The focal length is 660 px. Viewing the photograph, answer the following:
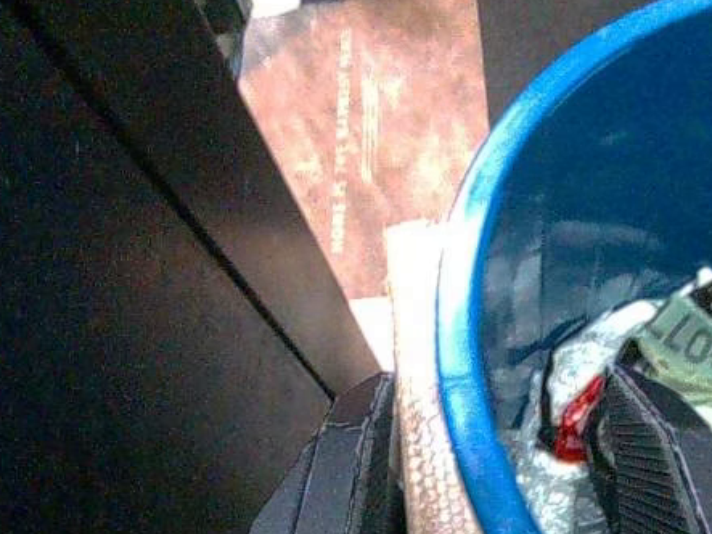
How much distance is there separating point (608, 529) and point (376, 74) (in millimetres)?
766

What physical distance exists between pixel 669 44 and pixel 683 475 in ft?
0.70

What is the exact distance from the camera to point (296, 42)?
1041mm

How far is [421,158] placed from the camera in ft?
2.89

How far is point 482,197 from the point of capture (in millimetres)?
219

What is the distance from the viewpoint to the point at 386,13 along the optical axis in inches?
40.74

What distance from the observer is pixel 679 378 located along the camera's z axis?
0.34 m

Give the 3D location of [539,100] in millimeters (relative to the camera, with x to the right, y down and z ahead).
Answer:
(65, -59, 233)

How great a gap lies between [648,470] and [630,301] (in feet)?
1.06

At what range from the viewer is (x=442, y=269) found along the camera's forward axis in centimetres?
21.1

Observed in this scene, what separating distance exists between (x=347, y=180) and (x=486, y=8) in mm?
360

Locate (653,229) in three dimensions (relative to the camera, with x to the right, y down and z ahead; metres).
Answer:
(0.160, -0.020, 0.343)

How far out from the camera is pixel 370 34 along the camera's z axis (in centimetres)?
101.8

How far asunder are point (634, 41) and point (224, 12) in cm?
92.9

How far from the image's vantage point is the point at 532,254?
30.7cm

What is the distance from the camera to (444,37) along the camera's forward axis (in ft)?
3.23

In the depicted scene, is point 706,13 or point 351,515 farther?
point 706,13

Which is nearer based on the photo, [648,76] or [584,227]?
[648,76]

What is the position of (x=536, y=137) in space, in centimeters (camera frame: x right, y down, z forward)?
(6.5, -4.6, 23.5)

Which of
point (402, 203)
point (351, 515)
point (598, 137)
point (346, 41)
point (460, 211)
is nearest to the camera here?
point (351, 515)

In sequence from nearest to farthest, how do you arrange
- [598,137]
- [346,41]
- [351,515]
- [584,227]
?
[351,515]
[598,137]
[584,227]
[346,41]

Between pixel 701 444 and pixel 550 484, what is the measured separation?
1.021 feet
